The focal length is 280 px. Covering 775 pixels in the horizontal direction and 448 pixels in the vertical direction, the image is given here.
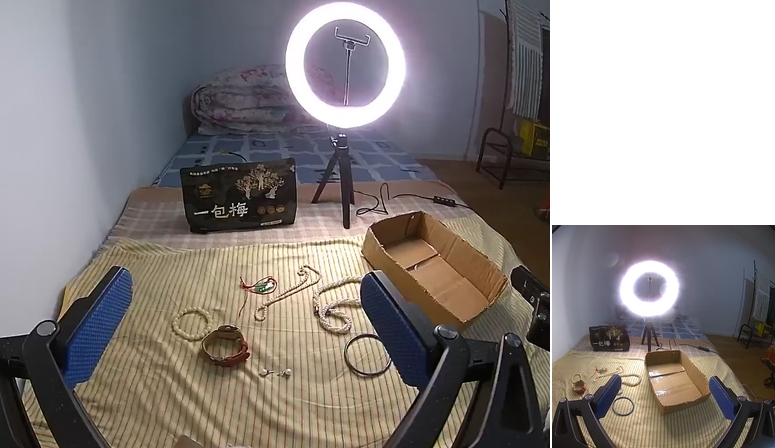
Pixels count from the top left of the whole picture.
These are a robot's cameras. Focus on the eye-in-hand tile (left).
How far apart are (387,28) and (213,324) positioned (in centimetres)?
62.2

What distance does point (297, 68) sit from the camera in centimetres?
45.1

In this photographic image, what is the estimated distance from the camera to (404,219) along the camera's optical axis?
531 millimetres

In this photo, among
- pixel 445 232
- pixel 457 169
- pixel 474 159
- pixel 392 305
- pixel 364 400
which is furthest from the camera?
pixel 474 159

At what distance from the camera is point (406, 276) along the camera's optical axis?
0.391 m

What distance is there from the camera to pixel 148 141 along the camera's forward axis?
0.782m

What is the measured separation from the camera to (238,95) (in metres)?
1.173

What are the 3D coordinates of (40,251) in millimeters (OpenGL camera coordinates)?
(-372, -60, -326)

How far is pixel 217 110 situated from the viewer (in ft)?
3.910

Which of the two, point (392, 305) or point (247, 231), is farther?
point (247, 231)

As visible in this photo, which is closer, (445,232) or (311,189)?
(445,232)

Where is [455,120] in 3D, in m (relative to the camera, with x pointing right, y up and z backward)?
(1.525, 0.783, -1.818)

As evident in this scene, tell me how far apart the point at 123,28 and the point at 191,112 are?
30.85 inches

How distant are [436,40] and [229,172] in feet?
6.600

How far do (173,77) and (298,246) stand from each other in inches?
35.32

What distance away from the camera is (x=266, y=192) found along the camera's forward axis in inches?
22.53

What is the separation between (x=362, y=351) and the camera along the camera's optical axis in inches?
13.76
